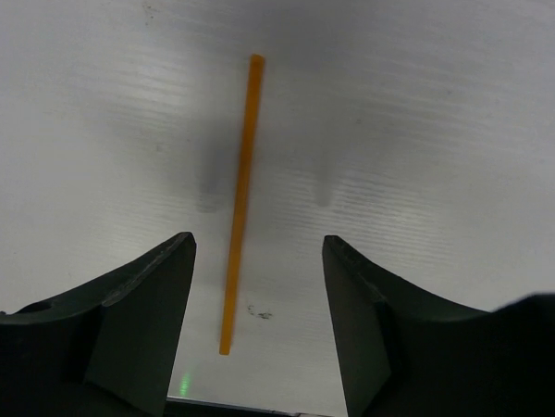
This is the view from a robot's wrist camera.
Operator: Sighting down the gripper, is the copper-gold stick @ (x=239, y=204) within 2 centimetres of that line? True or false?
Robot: True
